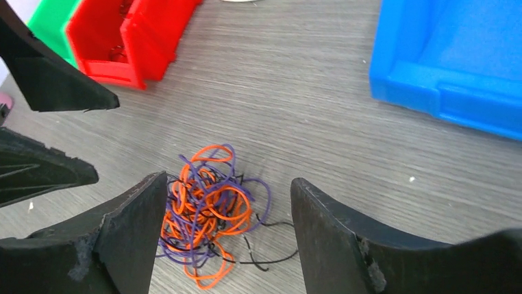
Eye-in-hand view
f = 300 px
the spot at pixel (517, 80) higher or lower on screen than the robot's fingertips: Higher.
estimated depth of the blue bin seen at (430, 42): 22.9 cm.
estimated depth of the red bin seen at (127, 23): 30.0 cm.
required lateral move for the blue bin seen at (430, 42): Right.
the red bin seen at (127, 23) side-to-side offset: Left 10.5 cm.
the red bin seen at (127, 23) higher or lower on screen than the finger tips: Higher.
